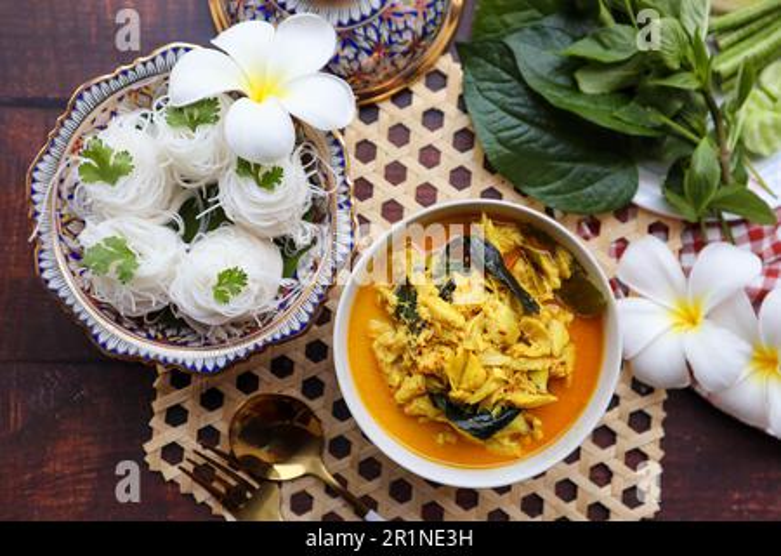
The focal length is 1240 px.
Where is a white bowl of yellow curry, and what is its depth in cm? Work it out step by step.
Position in the image: (478, 343)
Endpoints: (471, 485), (485, 200)
Span in pixels = √((485 − 471)² + (485 − 200)²) = 285 px
True span ≈ 14.7 cm
Distance from the camera = focal length × true span ÷ span in pixels = 1240 × 14.7 ÷ 285 = 64.0 cm
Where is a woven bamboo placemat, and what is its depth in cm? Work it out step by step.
Position in the image: (389, 191)
Endpoints: (160, 374), (660, 395)
Span in pixels = √((660 − 160)² + (395 − 374)²) = 500 px
True span ≈ 27.9 cm
Distance from the camera = focal length × true span ÷ span in pixels = 1240 × 27.9 ÷ 500 = 69.2 cm
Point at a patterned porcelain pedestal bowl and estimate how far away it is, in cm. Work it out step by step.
Position in the image: (167, 329)
Endpoints: (35, 162), (313, 315)
Span in pixels = √((313 − 35)² + (315 − 162)²) = 317 px
True span ≈ 16.2 cm
Distance from the camera = focal length × true span ÷ span in pixels = 1240 × 16.2 ÷ 317 = 63.4 cm
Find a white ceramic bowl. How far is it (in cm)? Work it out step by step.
Position in the image: (521, 464)
Endpoints: (448, 482), (521, 207)
Span in pixels = √((521 − 448)² + (482 − 207)²) = 285 px
True span ≈ 14.6 cm
Distance from the camera = focal length × true span ÷ span in pixels = 1240 × 14.6 ÷ 285 = 63.5 cm
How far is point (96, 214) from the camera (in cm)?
63.6
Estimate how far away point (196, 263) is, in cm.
62.2
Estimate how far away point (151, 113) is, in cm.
63.6
